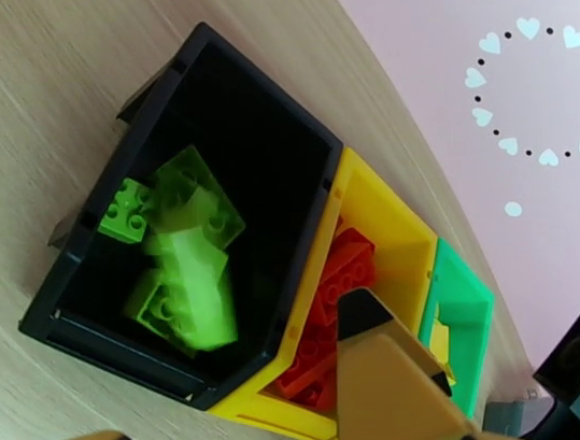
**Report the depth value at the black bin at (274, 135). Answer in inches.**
11.2

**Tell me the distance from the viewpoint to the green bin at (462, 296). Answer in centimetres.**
40.6

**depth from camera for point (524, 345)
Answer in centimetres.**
65.5

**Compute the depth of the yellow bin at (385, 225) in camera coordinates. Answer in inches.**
13.4

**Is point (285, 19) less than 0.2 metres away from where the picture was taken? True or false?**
false

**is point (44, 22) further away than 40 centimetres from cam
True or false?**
false

